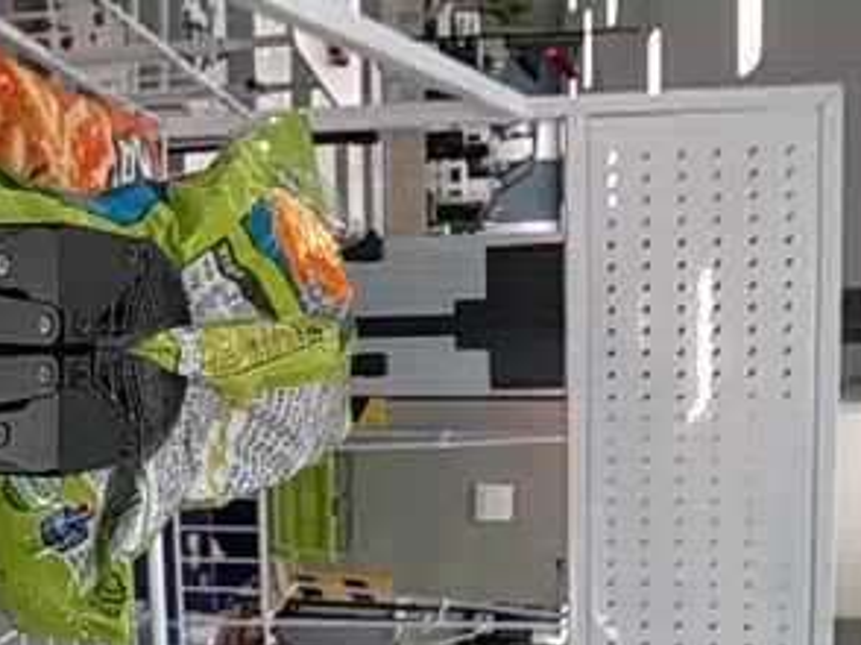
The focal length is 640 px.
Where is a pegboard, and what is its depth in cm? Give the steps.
Pixel: (704, 291)
Endpoints: (572, 398), (833, 398)
Size in pixels = 833 - 572 = 261 px
Real size ≈ 18.5 cm
Depth = focal length * real size / size in pixels = 640 * 18.5 / 261 = 45.4 cm
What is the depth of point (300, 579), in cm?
228.3
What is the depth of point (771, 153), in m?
0.442
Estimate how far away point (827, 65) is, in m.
2.811
